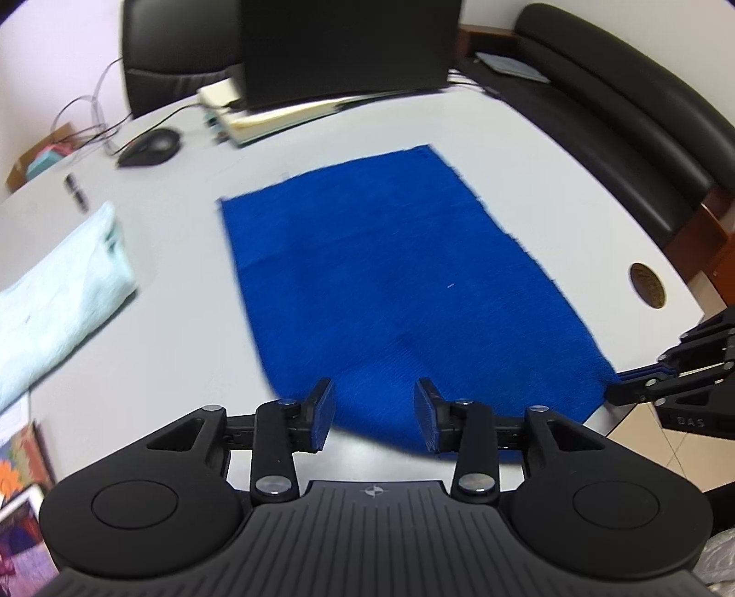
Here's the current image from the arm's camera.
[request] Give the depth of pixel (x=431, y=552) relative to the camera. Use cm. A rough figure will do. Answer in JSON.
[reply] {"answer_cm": 4}
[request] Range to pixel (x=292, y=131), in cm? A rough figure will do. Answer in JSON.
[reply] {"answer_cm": 39}
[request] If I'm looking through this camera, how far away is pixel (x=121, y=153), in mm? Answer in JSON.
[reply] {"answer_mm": 388}
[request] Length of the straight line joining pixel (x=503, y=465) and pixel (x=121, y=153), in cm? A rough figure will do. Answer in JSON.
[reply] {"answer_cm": 60}
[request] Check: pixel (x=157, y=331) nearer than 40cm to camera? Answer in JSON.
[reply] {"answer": true}
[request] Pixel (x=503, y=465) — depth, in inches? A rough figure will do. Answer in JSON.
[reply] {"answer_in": 8}
